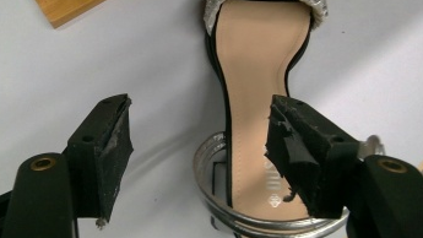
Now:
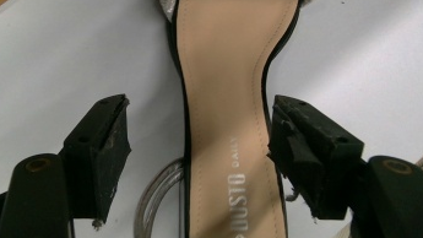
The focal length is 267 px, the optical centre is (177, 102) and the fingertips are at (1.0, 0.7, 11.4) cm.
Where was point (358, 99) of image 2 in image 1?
[362, 108]
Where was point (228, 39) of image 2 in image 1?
[256, 51]
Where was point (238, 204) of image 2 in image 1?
[272, 169]
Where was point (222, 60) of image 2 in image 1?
[252, 65]
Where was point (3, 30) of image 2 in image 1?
[76, 35]
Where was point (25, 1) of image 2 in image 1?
[96, 15]
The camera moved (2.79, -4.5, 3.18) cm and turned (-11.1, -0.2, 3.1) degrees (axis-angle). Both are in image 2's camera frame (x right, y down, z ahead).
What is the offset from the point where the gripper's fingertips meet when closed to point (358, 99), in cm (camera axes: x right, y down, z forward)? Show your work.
In image 1: (362, 108)
Lens distortion: small
Corrected for the turn = (362, 108) rotated by (11.1, 0.2, -3.1) degrees = (365, 45)
Disparity in y = 45 − 99 = -54 px
Pixels from centre = 45 − 102 = -57 px
Depth = (focal length × move down − pixels from centre × move ahead) ÷ disparity = (267 × (-4.5) − (-57) × 3.18) ÷ (-54) = (-1201.5 − (-181.26)) ÷ (-54) = -1020.24 ÷ (-54) = 18.9 cm
Right of the camera = (x − centre x) × depth ÷ focal length = (358 − 177) × 18.9 ÷ 267 = 12.8 cm
Down from the camera = (y − centre y) × depth ÷ focal length = (99 − 102) × 18.9 ÷ 267 = -0.2 cm
From the fingertips = (right, down, depth) − fingertips = (12.8, -0.2, 18.9) − (1.0, 0.7, 11.4) = (11.8, -0.9, 7.5) cm
If I closed now, would that point be between the fingertips? no
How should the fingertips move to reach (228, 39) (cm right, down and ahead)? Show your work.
In image 1: (256, 51)
Lens distortion: small
Corrected for the turn = (256, 51) rotated by (11.1, 0.2, -3.1) degrees = (257, -10)
Disparity in y = -10 − 39 = -49 px
Pixels from centre = -10 − 102 = -112 px
Depth = (focal length × move down − pixels from centre × move ahead) ÷ disparity = (267 × (-4.5) − (-112) × 3.18) ÷ (-49) = (-1201.5 − (-356.16)) ÷ (-49) = -845.34 ÷ (-49) = 17.3 cm
Right of the camera = (x − centre x) × depth ÷ focal length = (228 − 177) × 17.3 ÷ 267 = 3.3 cm
Down from the camera = (y − centre y) × depth ÷ focal length = (39 − 102) × 17.3 ÷ 267 = -4.1 cm
From the fingertips = (right, down, depth) − fingertips = (3.3, -4.1, 17.3) − (1.0, 0.7, 11.4) = (2.3, -4.8, 5.9) cm
If I closed now, would that point be between the fingertips? no
